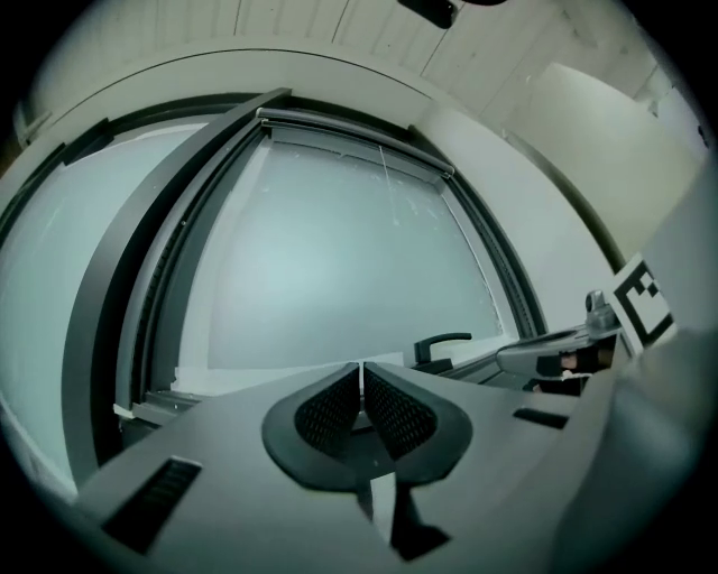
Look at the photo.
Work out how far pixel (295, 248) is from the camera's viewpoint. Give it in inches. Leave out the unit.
12.3
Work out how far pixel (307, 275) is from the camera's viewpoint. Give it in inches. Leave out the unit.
11.8
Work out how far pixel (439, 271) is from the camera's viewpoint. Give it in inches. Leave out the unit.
17.0
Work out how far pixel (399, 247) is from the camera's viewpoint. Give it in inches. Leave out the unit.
16.4
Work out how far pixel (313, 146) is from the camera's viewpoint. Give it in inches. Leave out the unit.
20.2
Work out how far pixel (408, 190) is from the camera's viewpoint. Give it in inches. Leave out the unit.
23.1
